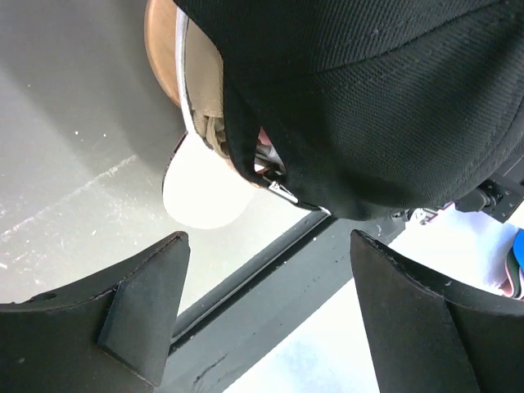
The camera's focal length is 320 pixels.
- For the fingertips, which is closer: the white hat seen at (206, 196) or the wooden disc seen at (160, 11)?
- the white hat
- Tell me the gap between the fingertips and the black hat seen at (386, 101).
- 8.1 centimeters
